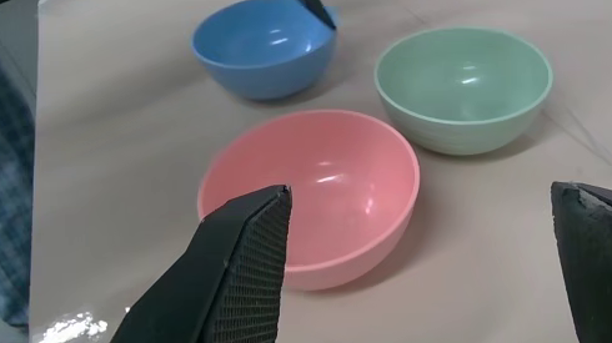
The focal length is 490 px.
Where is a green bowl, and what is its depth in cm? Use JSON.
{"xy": [462, 90], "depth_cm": 42.1}
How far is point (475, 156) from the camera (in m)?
0.371
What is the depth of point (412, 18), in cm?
54.3
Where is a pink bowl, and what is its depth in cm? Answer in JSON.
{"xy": [351, 170], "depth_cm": 36.0}
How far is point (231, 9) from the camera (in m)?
0.475
